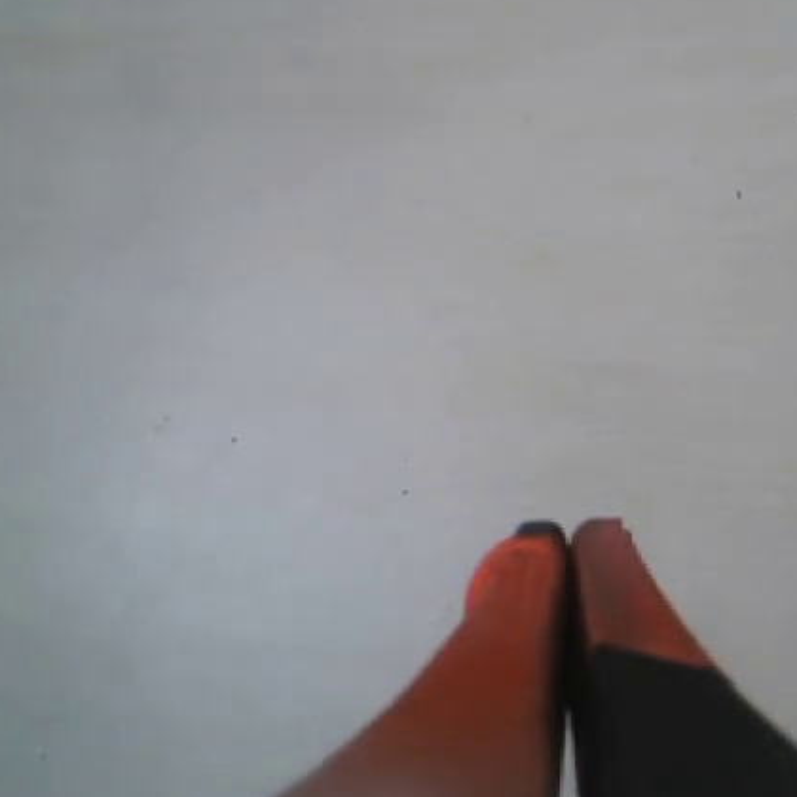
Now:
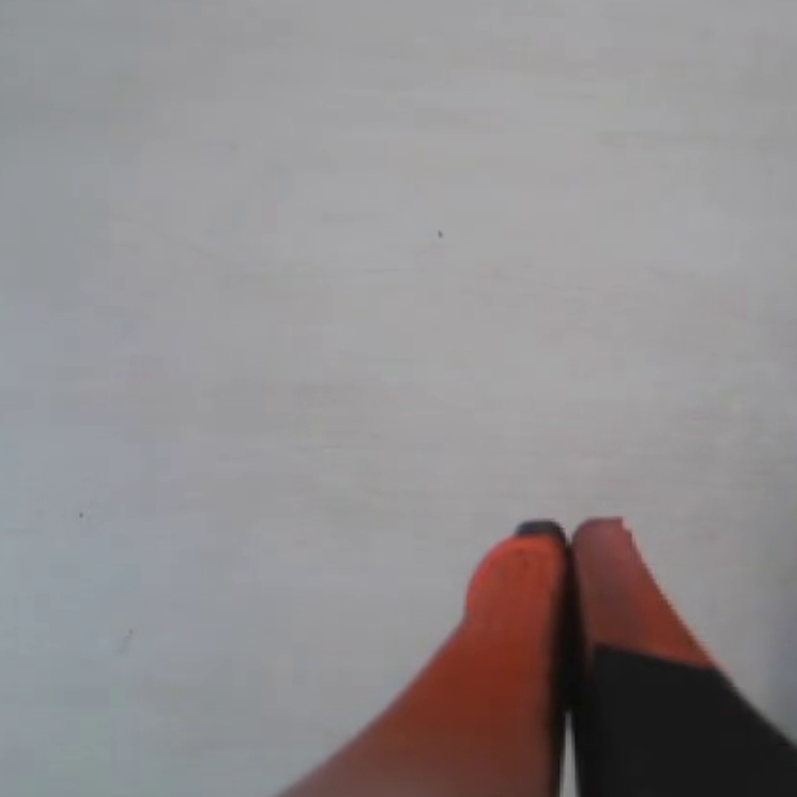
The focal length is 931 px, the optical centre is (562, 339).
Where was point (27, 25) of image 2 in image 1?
[340, 23]
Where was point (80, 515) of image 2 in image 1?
[403, 491]
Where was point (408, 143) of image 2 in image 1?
[702, 92]
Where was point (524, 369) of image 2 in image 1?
out of view
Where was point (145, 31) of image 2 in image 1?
[440, 11]
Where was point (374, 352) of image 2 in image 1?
[668, 327]
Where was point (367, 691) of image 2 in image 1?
hidden
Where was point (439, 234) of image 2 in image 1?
[736, 192]
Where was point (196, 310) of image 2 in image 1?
[494, 291]
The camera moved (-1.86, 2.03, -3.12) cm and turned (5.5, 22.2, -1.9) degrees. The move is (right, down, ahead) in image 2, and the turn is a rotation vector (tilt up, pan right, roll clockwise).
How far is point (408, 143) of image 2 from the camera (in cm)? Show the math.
In image 1: (702, 92)
Lens distortion: small
Without the rotation = (702, 92) rotated by (-5.5, -22.2, 1.9) degrees = (343, 182)
Shift in x = 343 - 408 = -65 px
Pixels from centre = 343 - 562 = -219 px
Depth = (focal length * move right - pixels from centre * move ahead) / shift = (931 * (-1.86) - (-219) * (-3.12)) / (-65) = (-1731.66 - 683.28) / (-65) = -2414.94 / (-65) = 37.2 cm
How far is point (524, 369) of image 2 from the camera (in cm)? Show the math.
In image 1: out of view, so can't triangulate
Depth ~ 34.6 cm
